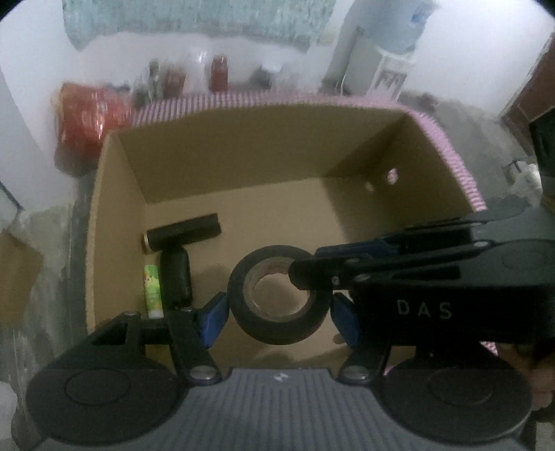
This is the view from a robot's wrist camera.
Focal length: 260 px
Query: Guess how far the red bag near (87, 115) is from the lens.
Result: Its depth is about 58.5cm.
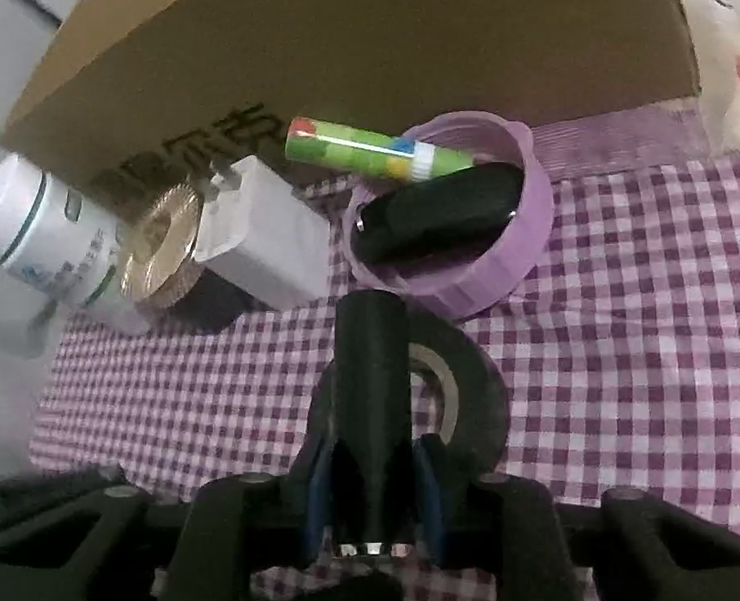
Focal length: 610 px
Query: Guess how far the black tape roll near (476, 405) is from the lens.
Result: Its depth is about 16.4cm.
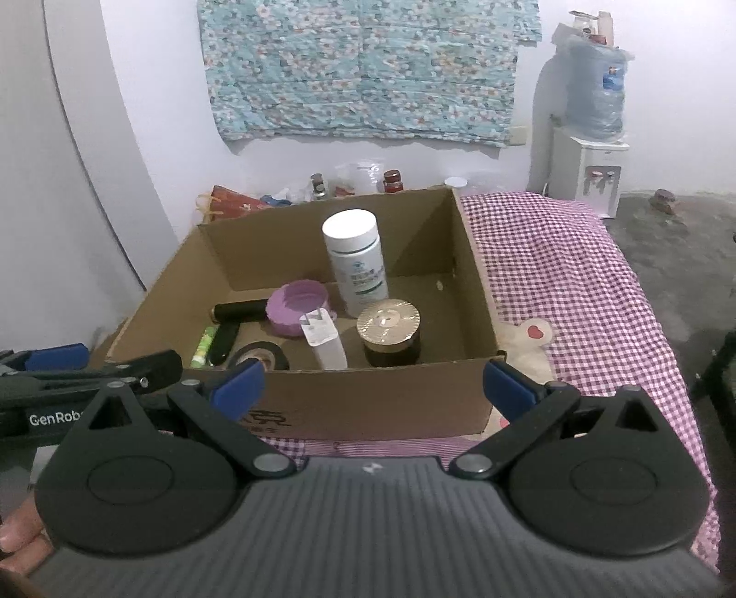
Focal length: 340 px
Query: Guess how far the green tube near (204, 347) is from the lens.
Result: Its depth is about 35.3cm.
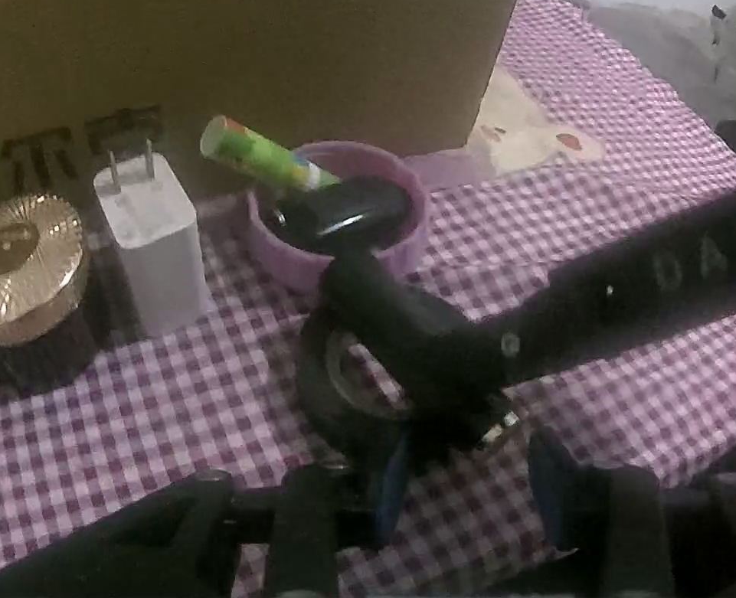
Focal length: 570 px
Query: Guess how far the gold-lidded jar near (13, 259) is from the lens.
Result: Its depth is about 16.9cm.
